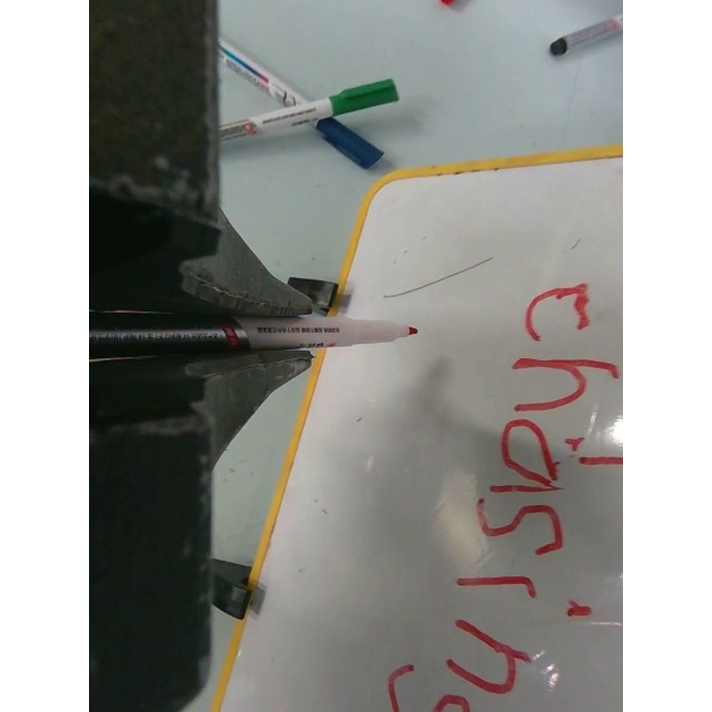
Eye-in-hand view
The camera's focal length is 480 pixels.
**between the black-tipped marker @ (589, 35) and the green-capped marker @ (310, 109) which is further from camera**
black-tipped marker

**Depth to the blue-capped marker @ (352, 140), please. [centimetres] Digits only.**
27.5

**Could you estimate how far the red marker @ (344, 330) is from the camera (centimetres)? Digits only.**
14.7

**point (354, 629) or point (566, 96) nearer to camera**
point (354, 629)

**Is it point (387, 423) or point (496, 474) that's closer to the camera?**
point (496, 474)

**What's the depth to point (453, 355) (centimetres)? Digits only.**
20.6

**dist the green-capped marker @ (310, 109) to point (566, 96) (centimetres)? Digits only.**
18.7

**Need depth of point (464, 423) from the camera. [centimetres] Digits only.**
19.5

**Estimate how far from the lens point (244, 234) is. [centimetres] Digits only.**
26.6

